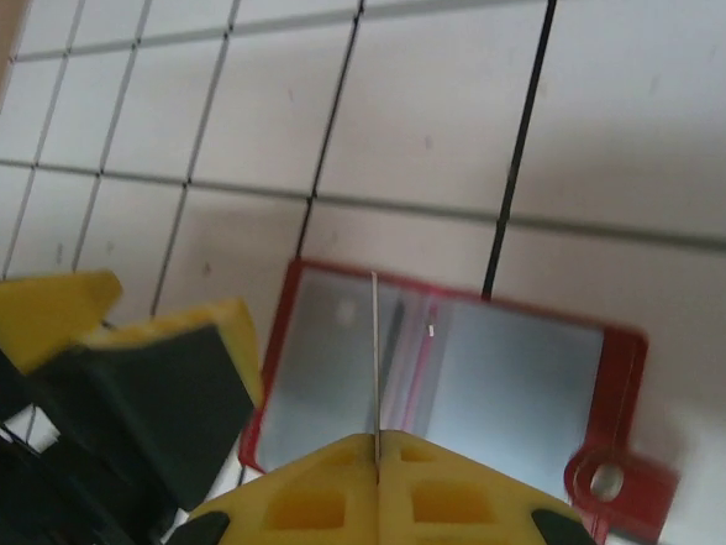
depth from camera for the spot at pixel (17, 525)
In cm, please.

The spot at pixel (17, 525) has a depth from the camera of 13 centimeters.

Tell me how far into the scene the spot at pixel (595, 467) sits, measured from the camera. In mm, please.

The distance between the lens and the spot at pixel (595, 467) is 148 millimeters.

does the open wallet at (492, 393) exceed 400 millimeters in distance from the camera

No

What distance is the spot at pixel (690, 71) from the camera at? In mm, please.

Along the camera's viewing axis, the spot at pixel (690, 71) is 173 millimeters out.

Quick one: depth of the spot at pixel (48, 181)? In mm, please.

The distance from the camera to the spot at pixel (48, 181) is 393 millimeters.

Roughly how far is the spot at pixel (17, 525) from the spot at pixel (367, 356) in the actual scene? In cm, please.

The segment joining the spot at pixel (17, 525) and the spot at pixel (367, 356) has a length of 13 centimeters.

